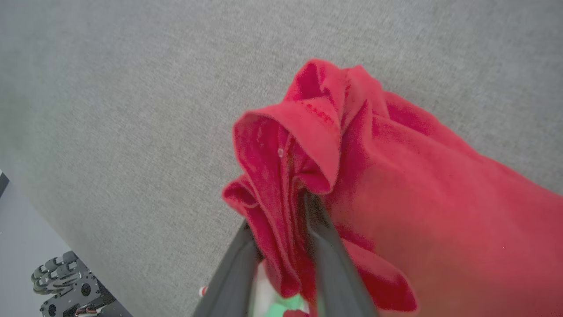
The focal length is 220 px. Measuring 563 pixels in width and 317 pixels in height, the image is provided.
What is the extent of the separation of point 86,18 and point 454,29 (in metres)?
0.332

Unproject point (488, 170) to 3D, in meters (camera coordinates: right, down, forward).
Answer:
(0.110, 0.007, 0.111)

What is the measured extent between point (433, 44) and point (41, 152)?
0.363 m

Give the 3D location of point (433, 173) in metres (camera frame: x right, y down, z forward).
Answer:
(0.079, 0.008, 0.111)

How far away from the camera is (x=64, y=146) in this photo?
20.0 centimetres

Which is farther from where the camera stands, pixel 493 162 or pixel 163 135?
pixel 163 135

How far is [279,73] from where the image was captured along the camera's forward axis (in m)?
0.153

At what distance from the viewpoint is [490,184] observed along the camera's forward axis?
0.109m

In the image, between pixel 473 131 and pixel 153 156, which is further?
pixel 153 156

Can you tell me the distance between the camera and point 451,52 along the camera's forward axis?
0.442ft

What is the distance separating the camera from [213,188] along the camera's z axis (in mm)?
153

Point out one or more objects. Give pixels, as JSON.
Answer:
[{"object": "garment", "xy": [418, 176]}]

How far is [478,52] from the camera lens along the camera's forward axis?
5.19 inches

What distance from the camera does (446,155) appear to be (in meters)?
0.113

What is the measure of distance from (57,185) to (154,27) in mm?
179

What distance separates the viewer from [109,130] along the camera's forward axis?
0.602 feet

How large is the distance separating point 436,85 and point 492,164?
0.055 m
